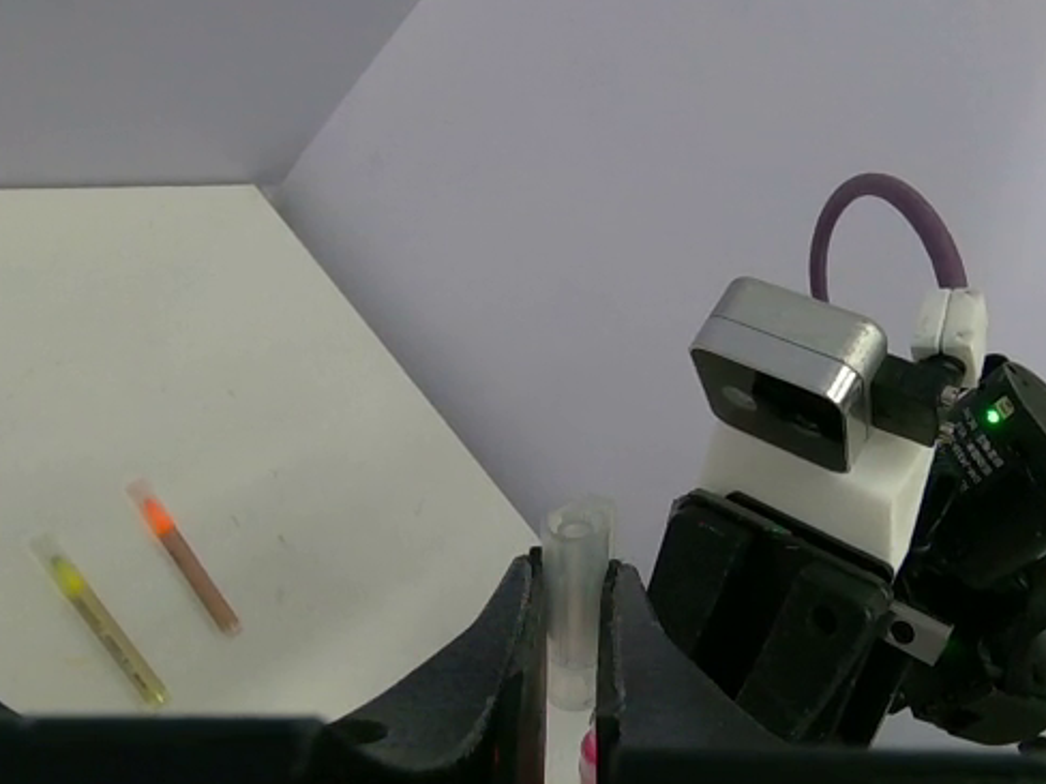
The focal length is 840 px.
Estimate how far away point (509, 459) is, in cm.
89.7
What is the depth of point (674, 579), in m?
0.217
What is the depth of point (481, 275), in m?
0.838
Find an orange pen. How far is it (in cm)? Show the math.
Pixel: (159, 521)
Opposite edges: (135, 485), (234, 633)
Span in the image = √((234 - 135)² + (633 - 485)²) = 178 px
Actual span ≈ 11.9 cm
Depth = focal length × actual span / span in the image = 840 × 11.9 / 178 = 56.2 cm
